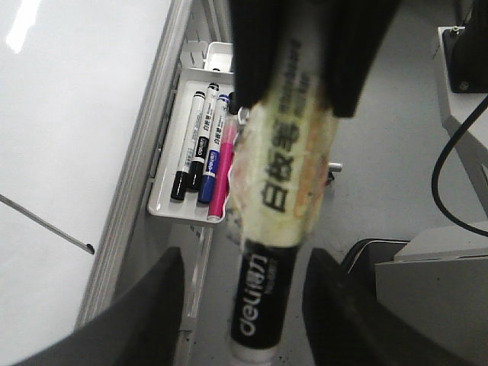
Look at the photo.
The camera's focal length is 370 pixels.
Operator: i need the depth for the marker at (180, 183)
[millimeters]
Robot: Close to 431 mm.
Operator: Lateral offset direction of the marker at (180, 183) relative to the TCP: left or right?
Robot: The marker at (180, 183)? left.
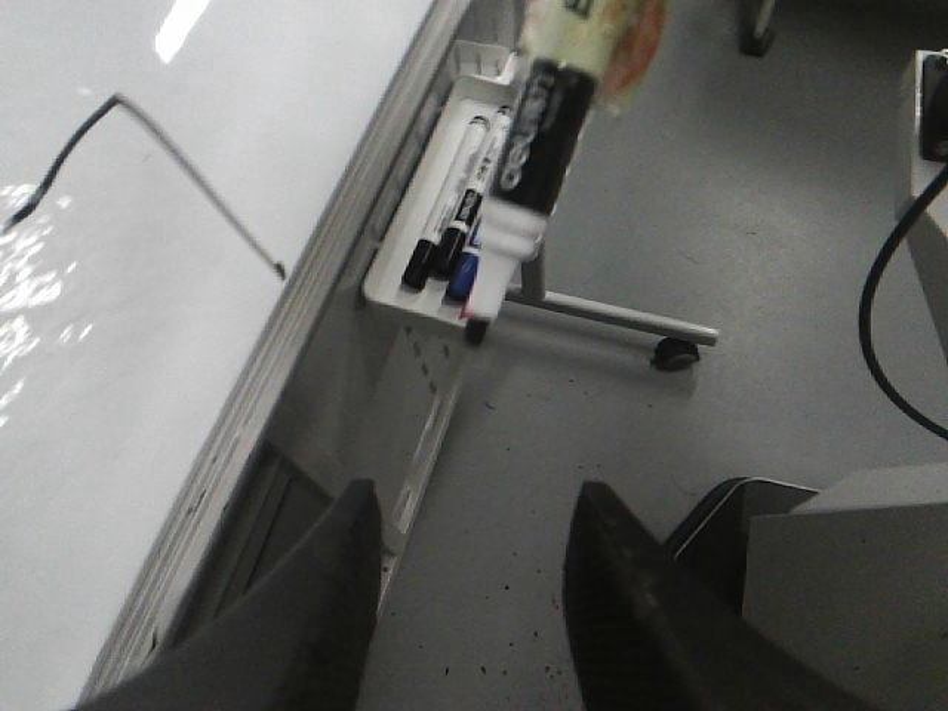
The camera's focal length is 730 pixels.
Operator: i need the depth for the marker at (468, 148)
[millimeters]
Robot: Close to 527 mm.
